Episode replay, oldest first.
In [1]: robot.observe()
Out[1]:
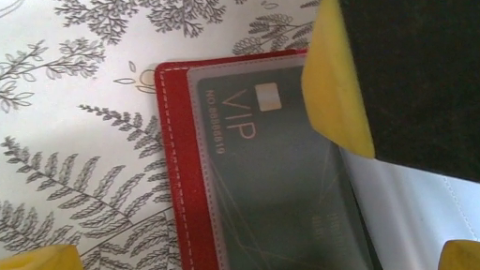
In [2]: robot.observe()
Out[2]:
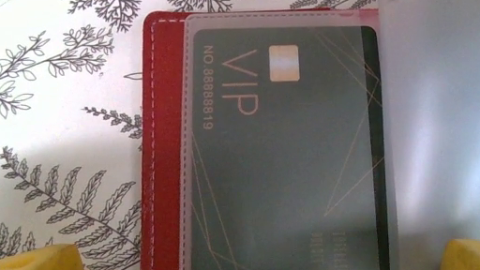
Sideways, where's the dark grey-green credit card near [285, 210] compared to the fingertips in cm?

right by 0.6 cm

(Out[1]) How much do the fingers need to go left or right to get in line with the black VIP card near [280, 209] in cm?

right by 0.7 cm

